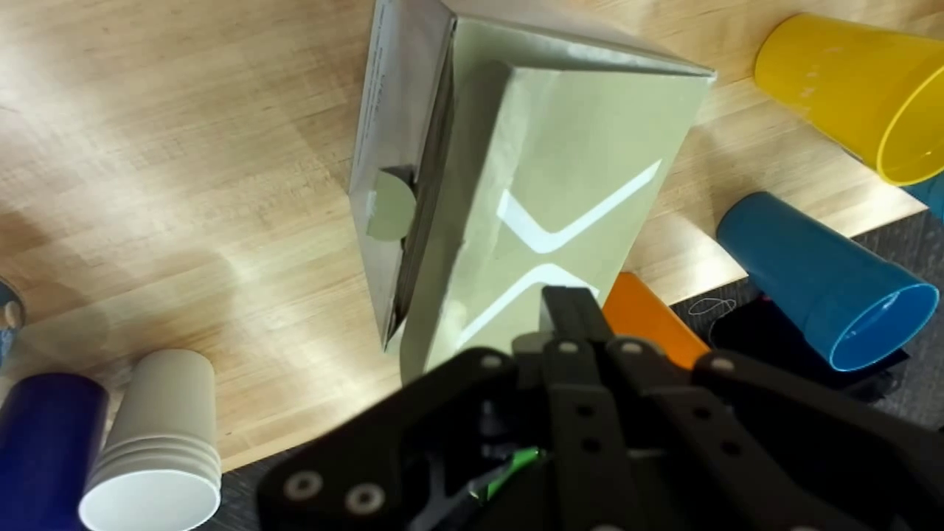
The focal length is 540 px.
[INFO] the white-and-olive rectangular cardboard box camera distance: 19.7 centimetres
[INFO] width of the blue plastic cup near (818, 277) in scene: 7.9 centimetres
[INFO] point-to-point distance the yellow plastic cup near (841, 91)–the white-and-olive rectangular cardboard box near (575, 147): 24.6 centimetres
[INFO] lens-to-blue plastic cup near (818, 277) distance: 41.5 centimetres
